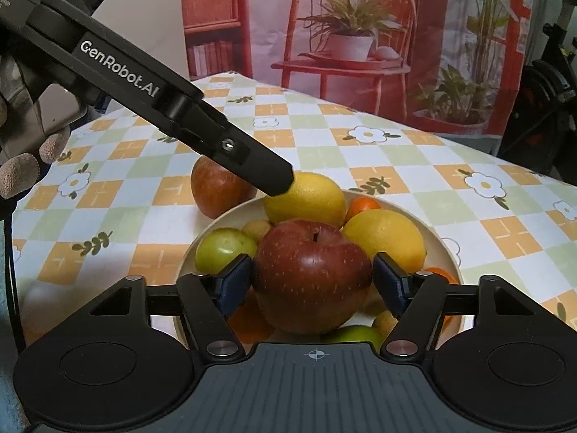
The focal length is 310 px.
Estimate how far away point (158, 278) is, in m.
0.217
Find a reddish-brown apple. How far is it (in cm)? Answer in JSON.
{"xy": [216, 190], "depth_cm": 24.5}
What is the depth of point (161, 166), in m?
0.354
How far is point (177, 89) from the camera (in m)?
0.091
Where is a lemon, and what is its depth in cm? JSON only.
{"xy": [378, 230], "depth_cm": 18.6}
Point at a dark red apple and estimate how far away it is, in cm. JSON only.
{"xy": [311, 277], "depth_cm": 11.6}
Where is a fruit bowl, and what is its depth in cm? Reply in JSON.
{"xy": [439, 256], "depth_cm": 21.0}
